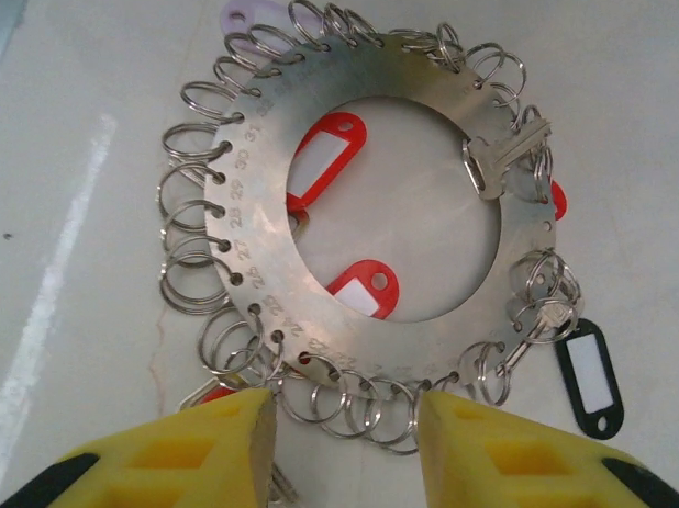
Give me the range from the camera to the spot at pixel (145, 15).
Close to 15.9 centimeters.

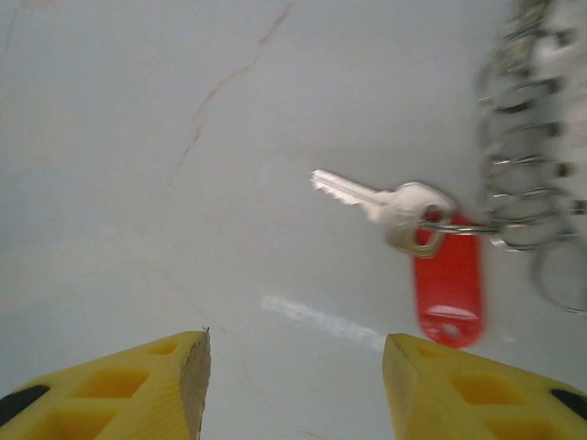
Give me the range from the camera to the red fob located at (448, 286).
Close to 12.4 centimeters.

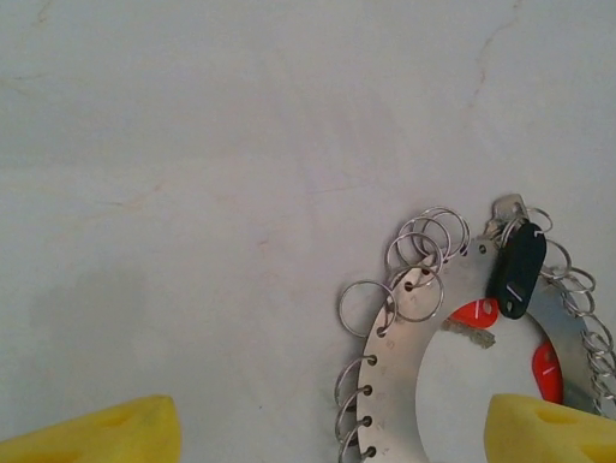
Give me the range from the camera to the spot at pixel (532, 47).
Close to 24.9 centimeters.

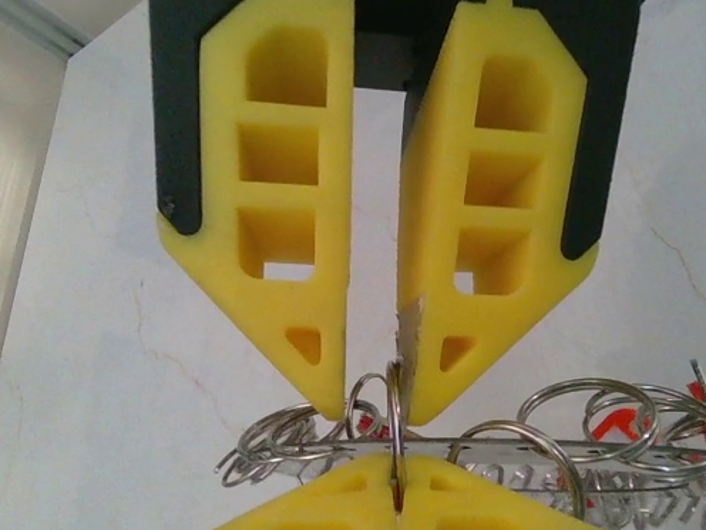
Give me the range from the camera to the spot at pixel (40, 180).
Close to 72.7 centimeters.

